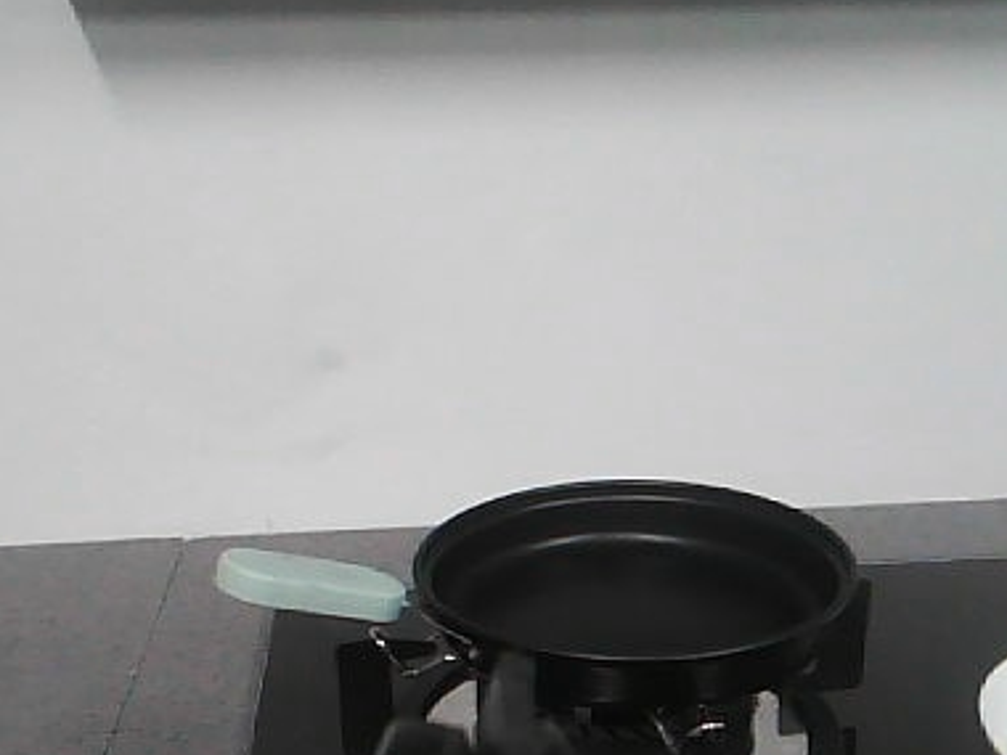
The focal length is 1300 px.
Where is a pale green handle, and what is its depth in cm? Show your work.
Pixel: (306, 584)
Edges: (215, 571), (407, 598)
Apparent size = sqrt((407 - 215)^2 + (598 - 571)^2) = 194 px
Physical size ≈ 6.4 cm
Depth = focal length * physical size / apparent size = 1300 * 6.4 / 194 = 42.9 cm
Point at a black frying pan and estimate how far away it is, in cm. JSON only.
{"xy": [653, 592], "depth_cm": 54.6}
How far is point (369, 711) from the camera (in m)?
0.492
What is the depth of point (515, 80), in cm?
68.7
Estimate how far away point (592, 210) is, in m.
0.718
